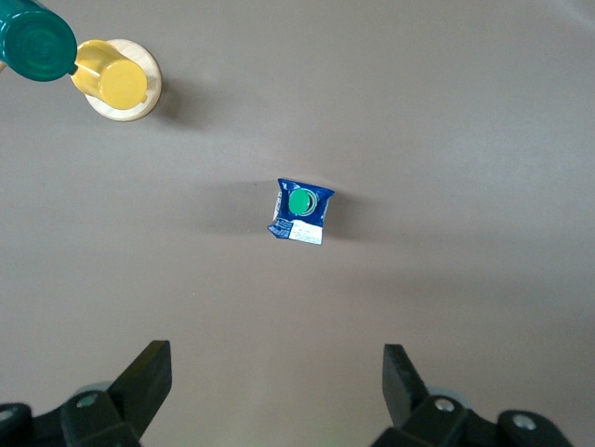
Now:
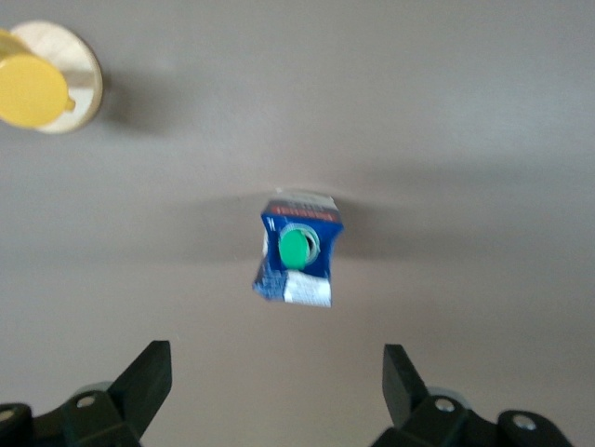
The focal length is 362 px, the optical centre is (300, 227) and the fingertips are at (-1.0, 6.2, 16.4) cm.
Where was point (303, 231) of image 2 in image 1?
[306, 191]
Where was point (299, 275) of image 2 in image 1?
[301, 223]
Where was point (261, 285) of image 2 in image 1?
[274, 227]
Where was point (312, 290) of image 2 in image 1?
[309, 233]
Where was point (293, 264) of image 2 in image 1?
[297, 212]
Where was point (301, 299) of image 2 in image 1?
[301, 238]
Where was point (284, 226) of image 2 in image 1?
[294, 187]
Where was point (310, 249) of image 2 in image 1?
[310, 203]
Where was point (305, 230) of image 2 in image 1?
[308, 191]
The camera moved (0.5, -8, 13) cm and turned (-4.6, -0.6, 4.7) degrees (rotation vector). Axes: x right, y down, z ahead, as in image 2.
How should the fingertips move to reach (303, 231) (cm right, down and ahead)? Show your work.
In image 1: (306, 191)
Lens distortion: small
With the camera's turn undone = (306, 191) rotated by (4.6, 0.6, -4.7) degrees = (306, 161)
Shift in y = 161 − 231 = -70 px
Pixels from centre = 161 − 227 = -66 px
Depth = (focal length × move down − pixels from centre × move ahead) ÷ shift = (362 × (-8) − (-66) × 13) ÷ (-70) = (-2896 − (-858)) ÷ (-70) = -2038 ÷ (-70) = 29.1 cm
Right of the camera = (x − centre x) × depth ÷ focal length = (303 − 300) × 29.1 ÷ 362 = 0.2 cm
Down from the camera = (y − centre y) × depth ÷ focal length = (231 − 227) × 29.1 ÷ 362 = 0.3 cm
From the fingertips = (right, down, depth) − fingertips = (0.2, 0.3, 29.1) − (-1.0, 6.2, 16.4) = (1.2, -5.9, 12.7) cm
If I closed now, would that point be between the fingertips? no
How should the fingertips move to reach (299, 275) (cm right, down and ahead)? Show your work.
In image 1: (301, 223)
Lens distortion: small
With the camera's turn undone = (301, 223) rotated by (4.6, 0.6, -4.7) degrees = (303, 194)
Shift in y = 194 − 275 = -81 px
Pixels from centre = 194 − 227 = -33 px
Depth = (focal length × move down − pixels from centre × move ahead) ÷ shift = (362 × (-8) − (-33) × 13) ÷ (-81) = (-2896 − (-429)) ÷ (-81) = -2467 ÷ (-81) = 30.5 cm
Right of the camera = (x − centre x) × depth ÷ focal length = (299 − 300) × 30.5 ÷ 362 = -0.1 cm
Down from the camera = (y − centre y) × depth ÷ focal length = (275 − 227) × 30.5 ÷ 362 = 4.0 cm
From the fingertips = (right, down, depth) − fingertips = (-0.1, 4.0, 30.5) − (-1.0, 6.2, 16.4) = (0.9, -2.2, 14.1) cm
If I closed now, would that point be between the fingertips? no
